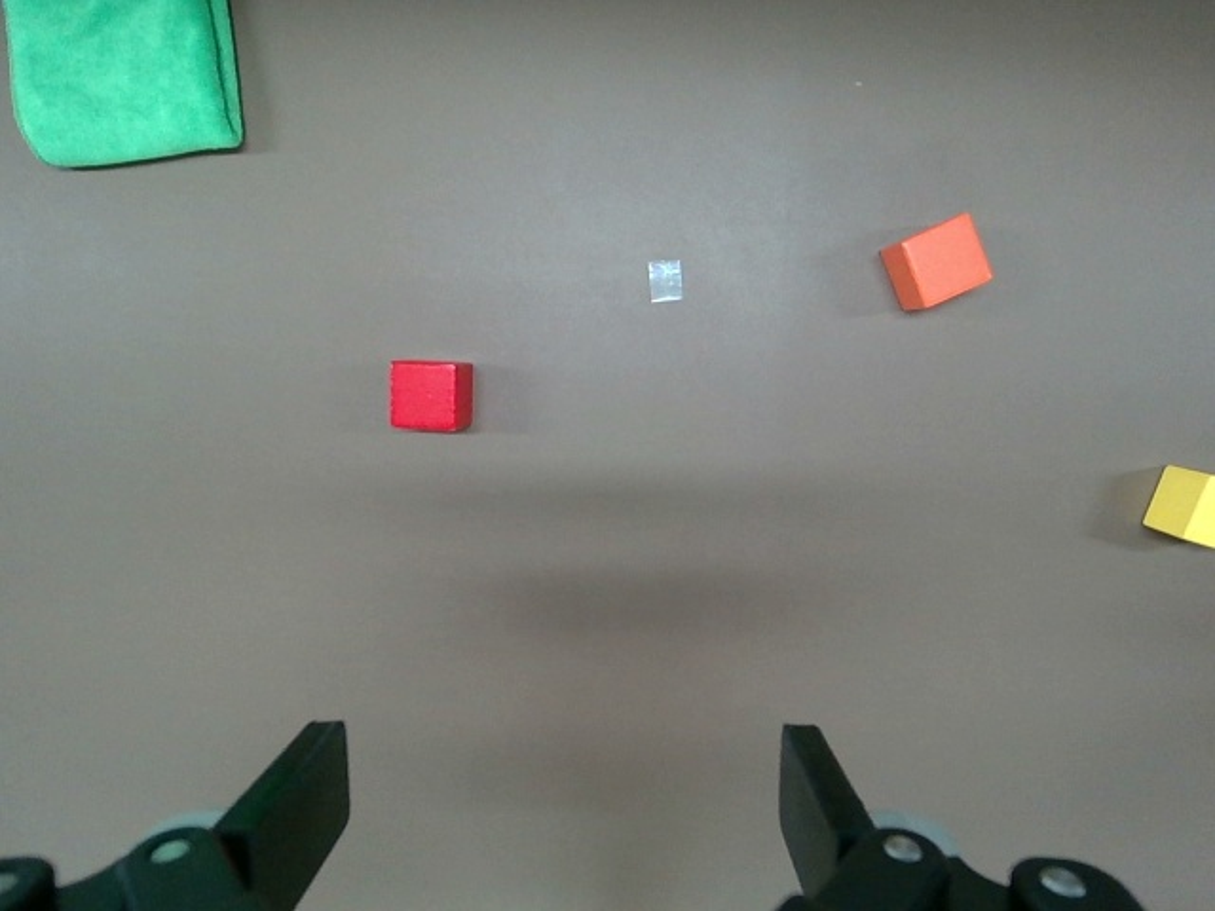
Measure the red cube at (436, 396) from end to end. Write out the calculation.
True span: about 5.9 cm
Opposite edges: (390, 396), (471, 396)
Span in pixels = 471 - 390 = 81 px
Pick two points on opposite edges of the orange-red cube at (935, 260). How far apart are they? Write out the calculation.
True span: about 4.8 cm
Opposite edges: (923, 232), (951, 297)
Span in pixels = sqrt((951 - 923)^2 + (297 - 232)^2) = 71 px
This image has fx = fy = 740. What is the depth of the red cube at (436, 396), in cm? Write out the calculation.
Depth = focal length * true span / span in pixels = 740 * 5.9 / 81 = 53.9 cm
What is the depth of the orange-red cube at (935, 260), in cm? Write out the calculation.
Depth = focal length * true span / span in pixels = 740 * 4.8 / 71 = 50.0 cm
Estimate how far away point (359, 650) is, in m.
0.62
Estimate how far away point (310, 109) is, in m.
0.55
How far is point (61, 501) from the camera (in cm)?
61.0
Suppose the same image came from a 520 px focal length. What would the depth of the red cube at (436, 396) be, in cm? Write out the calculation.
Depth = focal length * true span / span in pixels = 520 * 5.9 / 81 = 37.9 cm
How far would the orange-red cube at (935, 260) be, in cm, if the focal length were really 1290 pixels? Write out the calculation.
Depth = focal length * true span / span in pixels = 1290 * 4.8 / 71 = 87.2 cm
